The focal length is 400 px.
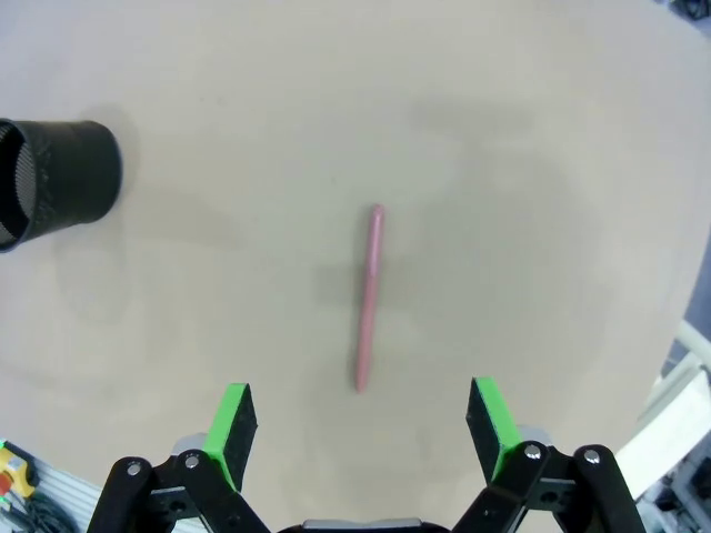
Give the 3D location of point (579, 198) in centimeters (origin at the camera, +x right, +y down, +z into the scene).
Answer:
(16.2, -5.6, 25.9)

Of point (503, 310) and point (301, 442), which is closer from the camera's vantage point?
point (503, 310)

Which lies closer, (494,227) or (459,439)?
(494,227)

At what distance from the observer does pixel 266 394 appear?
307mm

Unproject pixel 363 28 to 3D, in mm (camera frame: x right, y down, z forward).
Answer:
(5, -163, 232)

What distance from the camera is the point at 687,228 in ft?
0.859

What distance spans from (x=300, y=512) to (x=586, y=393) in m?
0.290

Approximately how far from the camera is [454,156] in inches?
10.02

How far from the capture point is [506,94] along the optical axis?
24.2 cm

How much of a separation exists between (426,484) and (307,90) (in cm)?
33.9

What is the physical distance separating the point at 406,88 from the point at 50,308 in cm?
34.9

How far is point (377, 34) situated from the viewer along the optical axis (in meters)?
0.233

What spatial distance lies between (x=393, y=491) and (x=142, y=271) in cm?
28.9

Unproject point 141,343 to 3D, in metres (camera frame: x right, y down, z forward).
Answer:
(-0.177, 0.056, 0.298)

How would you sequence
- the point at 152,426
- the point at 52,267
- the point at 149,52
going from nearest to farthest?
1. the point at 149,52
2. the point at 52,267
3. the point at 152,426

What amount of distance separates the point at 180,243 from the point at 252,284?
0.204ft

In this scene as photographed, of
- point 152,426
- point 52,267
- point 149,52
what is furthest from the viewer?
point 152,426

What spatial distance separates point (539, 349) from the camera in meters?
0.292

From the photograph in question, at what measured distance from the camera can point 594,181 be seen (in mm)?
255

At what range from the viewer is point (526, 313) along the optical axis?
0.284m

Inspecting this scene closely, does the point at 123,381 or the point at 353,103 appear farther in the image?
the point at 123,381

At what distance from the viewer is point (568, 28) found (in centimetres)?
22.4

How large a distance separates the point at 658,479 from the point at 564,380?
690mm
